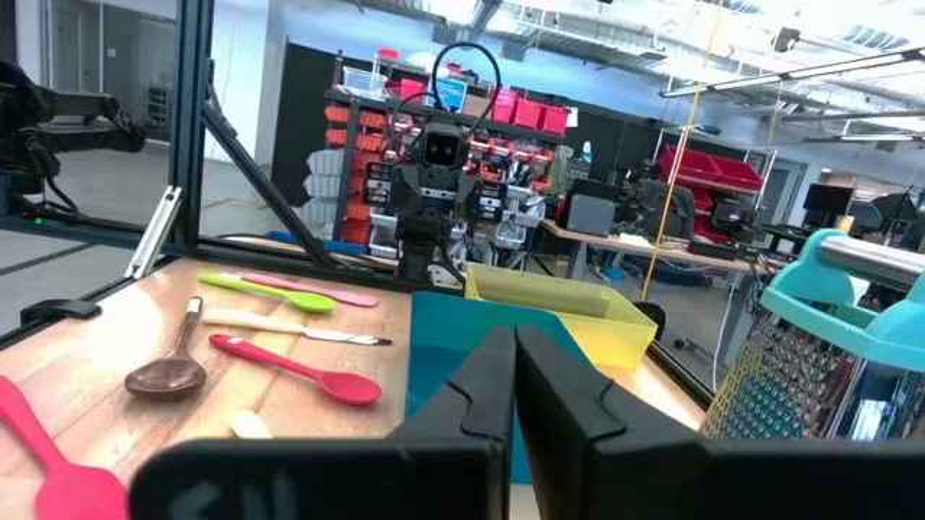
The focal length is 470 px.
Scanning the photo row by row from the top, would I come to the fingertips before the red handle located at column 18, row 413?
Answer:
Yes
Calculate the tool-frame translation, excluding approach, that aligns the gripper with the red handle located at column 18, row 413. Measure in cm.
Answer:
Left: 32.6 centimetres, down: 15.9 centimetres
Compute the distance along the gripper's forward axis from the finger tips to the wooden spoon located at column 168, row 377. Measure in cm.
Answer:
23.0 centimetres
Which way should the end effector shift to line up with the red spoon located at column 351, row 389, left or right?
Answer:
Left
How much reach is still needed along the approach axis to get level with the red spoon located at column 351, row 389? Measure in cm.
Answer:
27.1 centimetres
